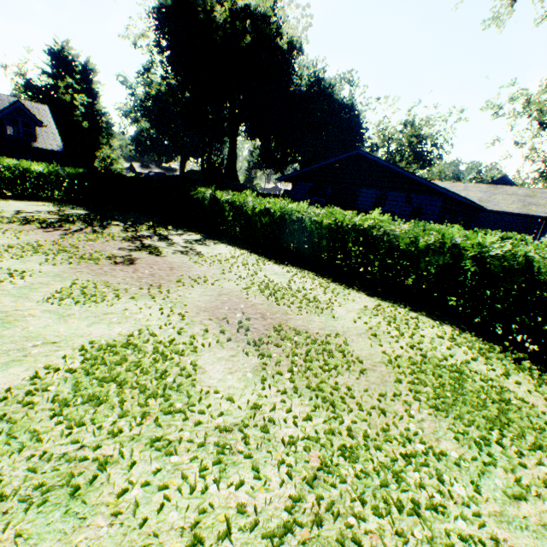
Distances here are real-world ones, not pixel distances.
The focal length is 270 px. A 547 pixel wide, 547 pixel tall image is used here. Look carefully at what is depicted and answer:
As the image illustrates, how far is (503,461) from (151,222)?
16417mm

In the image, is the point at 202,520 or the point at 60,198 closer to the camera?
the point at 202,520

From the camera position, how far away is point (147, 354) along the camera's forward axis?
175 inches

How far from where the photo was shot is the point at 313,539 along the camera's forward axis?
2297mm

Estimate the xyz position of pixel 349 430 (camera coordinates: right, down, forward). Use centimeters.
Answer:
(95, 194, 338)

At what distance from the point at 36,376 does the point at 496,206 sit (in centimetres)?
2731

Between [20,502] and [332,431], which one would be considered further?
[332,431]

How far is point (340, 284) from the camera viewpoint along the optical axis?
30.3 feet

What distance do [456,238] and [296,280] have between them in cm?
516

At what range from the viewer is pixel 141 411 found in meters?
3.38

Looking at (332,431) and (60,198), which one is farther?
(60,198)

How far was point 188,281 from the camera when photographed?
788 cm

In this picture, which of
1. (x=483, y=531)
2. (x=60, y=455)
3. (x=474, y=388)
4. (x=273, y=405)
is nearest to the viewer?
(x=483, y=531)

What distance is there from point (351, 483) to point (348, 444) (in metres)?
0.46

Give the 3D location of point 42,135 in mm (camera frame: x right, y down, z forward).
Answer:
(-21952, -13106, 25969)

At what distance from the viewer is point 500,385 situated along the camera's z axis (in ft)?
15.9

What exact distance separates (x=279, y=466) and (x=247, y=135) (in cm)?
5776

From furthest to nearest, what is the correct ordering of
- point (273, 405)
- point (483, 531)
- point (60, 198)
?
point (60, 198) → point (273, 405) → point (483, 531)

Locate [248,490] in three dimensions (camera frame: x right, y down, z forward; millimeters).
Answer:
(-234, 2011, 2539)

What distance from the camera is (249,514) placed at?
2.43 m

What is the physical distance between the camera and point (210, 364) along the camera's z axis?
434 centimetres

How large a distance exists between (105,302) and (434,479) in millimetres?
6642

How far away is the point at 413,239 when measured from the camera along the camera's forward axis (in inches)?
339
